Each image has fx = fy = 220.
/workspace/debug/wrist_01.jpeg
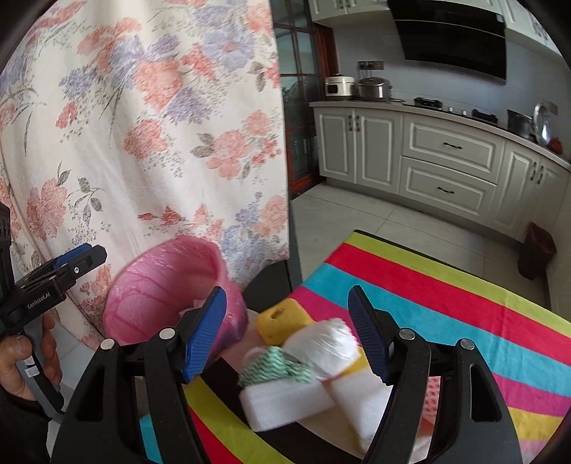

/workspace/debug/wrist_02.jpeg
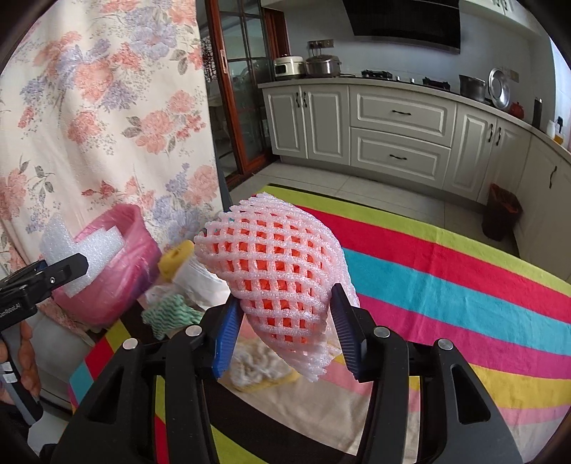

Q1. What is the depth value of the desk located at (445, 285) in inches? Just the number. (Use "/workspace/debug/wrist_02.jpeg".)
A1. 9.2

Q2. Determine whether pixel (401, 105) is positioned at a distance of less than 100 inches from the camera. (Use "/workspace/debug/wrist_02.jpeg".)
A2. yep

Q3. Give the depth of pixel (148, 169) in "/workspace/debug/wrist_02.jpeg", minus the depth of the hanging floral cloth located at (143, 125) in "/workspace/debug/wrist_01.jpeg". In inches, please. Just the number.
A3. 7.2

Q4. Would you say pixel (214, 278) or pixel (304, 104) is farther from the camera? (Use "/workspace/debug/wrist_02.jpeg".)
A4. pixel (304, 104)

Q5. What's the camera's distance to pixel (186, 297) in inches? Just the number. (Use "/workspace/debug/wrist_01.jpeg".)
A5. 17.8

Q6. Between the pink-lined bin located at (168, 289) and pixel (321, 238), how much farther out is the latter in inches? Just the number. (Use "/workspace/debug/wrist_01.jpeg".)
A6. 40.0

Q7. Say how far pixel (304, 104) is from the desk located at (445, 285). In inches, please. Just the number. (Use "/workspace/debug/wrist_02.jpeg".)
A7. 65.2

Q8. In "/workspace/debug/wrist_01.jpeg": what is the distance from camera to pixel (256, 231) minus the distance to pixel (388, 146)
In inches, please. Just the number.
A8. -31.1

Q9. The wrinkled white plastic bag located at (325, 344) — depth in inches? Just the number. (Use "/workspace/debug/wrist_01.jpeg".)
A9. 8.4

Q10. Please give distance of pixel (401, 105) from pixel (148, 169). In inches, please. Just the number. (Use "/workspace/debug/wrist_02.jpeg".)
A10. 56.2

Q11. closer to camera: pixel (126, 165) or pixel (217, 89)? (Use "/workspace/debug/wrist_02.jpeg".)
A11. pixel (126, 165)

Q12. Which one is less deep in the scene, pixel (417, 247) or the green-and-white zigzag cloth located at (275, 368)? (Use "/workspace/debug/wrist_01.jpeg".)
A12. green-and-white zigzag cloth located at (275, 368)

